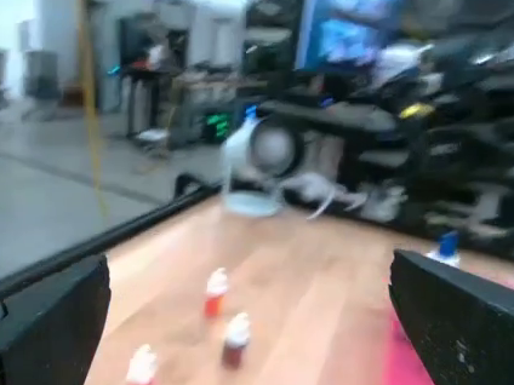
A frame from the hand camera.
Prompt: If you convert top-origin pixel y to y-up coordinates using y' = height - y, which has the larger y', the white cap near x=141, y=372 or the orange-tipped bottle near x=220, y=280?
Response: the orange-tipped bottle

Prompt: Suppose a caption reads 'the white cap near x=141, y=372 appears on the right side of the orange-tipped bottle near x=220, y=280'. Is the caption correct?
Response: no

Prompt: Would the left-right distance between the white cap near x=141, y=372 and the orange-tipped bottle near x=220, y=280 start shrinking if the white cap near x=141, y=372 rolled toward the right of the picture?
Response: yes

